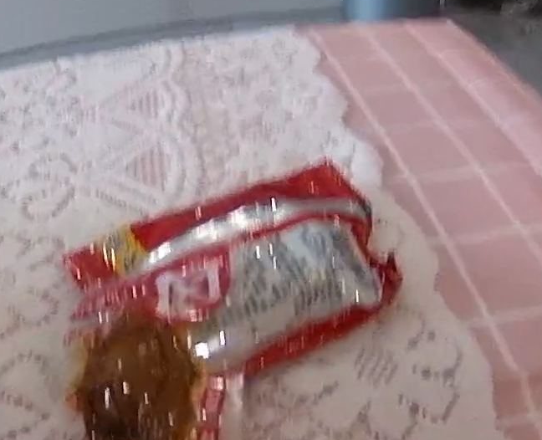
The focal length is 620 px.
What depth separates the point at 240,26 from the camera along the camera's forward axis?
60.17 inches

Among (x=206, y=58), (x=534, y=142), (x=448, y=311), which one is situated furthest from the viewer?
(x=206, y=58)

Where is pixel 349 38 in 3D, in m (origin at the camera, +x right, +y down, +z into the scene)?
(0.058, -0.129, 0.433)

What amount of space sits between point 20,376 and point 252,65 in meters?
0.259

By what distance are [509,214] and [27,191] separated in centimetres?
23.0

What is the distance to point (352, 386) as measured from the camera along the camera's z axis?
0.200 m

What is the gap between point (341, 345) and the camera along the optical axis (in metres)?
0.215

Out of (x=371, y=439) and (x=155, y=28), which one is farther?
(x=155, y=28)

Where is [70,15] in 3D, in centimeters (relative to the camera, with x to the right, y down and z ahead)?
(-48.1, -52.9, 146.9)

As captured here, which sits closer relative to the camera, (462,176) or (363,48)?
(462,176)

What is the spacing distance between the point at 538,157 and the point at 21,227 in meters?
0.265

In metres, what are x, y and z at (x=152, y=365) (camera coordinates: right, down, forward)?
(-0.027, 0.034, 0.142)

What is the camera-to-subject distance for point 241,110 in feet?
1.147

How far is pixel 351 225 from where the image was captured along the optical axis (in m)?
0.240

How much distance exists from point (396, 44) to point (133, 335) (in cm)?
34.2

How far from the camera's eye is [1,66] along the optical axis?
4.723ft

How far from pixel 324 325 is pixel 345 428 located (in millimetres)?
40

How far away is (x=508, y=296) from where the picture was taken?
235 millimetres

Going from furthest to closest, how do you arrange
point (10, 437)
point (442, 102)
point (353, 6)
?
point (353, 6) > point (442, 102) > point (10, 437)

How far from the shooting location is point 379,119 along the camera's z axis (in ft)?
1.122

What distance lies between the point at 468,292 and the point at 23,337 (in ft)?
0.564

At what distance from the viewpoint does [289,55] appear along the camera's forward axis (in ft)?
1.338
